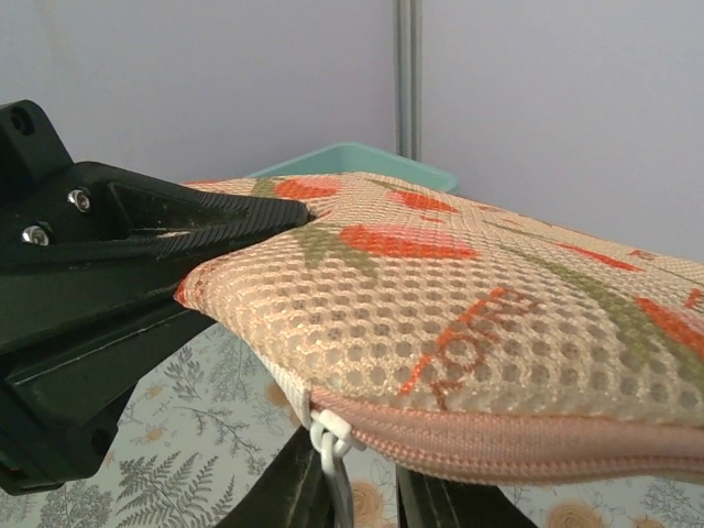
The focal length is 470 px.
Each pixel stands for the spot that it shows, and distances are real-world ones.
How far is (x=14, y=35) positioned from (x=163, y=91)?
0.455 ft

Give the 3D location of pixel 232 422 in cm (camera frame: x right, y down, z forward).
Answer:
(-11.7, 15.6, 46.5)

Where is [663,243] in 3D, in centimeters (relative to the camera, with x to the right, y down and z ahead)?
(33.2, -2.2, 48.9)

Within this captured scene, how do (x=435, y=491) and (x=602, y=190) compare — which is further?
(x=602, y=190)

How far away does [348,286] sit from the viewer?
0.244 feet

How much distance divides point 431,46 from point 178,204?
0.621 metres

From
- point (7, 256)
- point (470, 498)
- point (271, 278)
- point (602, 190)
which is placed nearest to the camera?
point (470, 498)

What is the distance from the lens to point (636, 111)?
460 mm

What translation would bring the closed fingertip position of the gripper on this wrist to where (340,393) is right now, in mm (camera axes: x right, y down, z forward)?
(-7, -18, -34)

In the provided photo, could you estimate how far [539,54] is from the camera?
52.5 centimetres

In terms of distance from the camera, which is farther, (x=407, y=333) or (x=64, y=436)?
(x=64, y=436)

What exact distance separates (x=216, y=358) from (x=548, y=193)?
17.79 inches

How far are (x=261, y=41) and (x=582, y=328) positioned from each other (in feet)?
1.981

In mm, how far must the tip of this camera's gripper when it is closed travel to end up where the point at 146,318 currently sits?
64

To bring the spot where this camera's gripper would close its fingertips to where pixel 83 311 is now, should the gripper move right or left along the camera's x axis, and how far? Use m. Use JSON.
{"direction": "left", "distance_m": 0.066}

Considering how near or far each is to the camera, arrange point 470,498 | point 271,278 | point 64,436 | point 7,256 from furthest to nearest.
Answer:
point 64,436, point 7,256, point 271,278, point 470,498

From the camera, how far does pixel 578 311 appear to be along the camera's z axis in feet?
0.223

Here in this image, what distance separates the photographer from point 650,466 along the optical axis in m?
0.057

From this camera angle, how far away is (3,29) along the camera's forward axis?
0.446 meters

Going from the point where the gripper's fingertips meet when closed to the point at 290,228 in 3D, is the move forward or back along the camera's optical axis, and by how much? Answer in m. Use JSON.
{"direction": "forward", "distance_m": 0.023}

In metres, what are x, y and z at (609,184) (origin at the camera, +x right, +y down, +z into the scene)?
(0.287, -0.089, 0.515)

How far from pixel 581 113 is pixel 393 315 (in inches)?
21.08

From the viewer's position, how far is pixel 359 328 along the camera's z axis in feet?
0.216

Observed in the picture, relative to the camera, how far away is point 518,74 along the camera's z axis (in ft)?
1.829

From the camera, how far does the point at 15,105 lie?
0.439ft

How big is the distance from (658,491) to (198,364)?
0.458 metres

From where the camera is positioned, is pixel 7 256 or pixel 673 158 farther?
pixel 673 158
